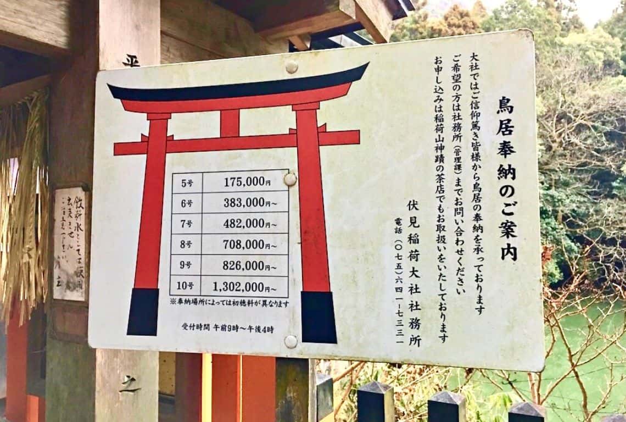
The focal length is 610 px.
<question>Looking at this picture, how long is the white sign board near (323, 206)?</question>
<answer>87.0 centimetres</answer>
<question>Say the depth of the white sign board near (323, 206).</question>
<answer>119.3 centimetres</answer>
